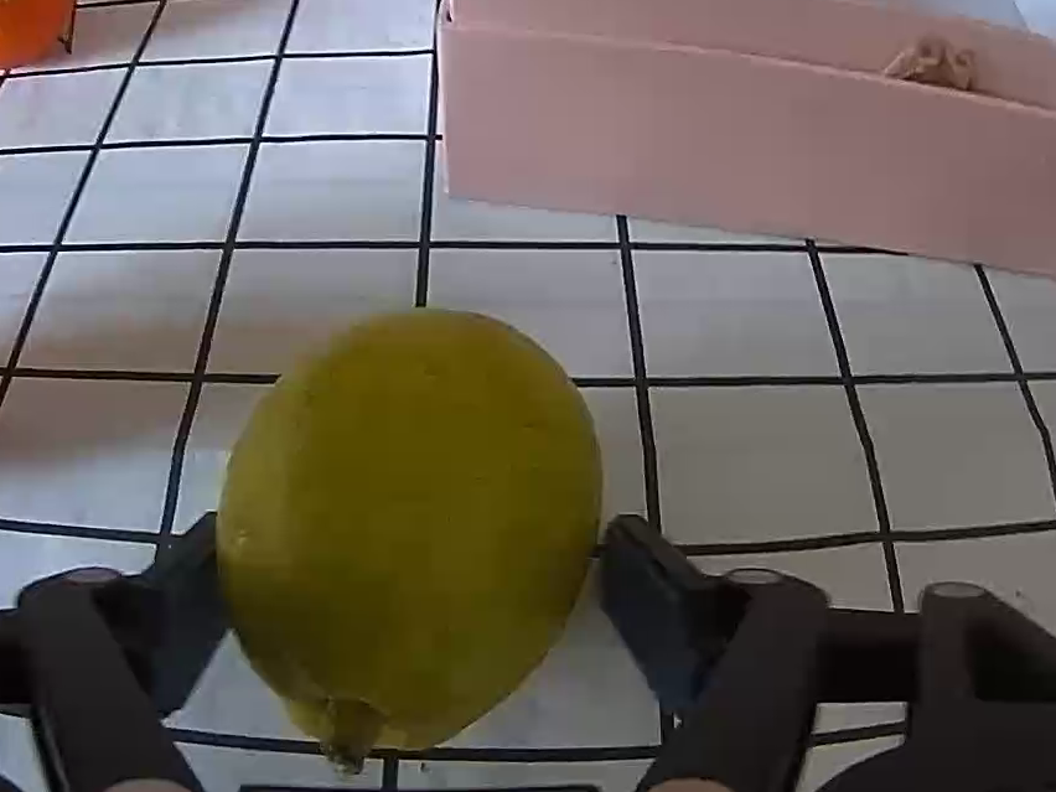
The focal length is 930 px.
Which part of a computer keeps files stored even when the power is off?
The hard drive or SSD
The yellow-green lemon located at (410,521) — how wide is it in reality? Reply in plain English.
55mm, roughly.
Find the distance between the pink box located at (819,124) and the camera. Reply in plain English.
The depth is 186mm.
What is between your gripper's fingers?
A yellow-green fruit that looks like a lemon is between them.
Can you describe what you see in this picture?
A rounded yellow-green fruit sits between two dark gripper fingers on a white surface with a black grid pattern, with a pink box behind it and part of something orange in the top left corner.
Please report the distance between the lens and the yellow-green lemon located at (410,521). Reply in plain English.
105mm from the camera.
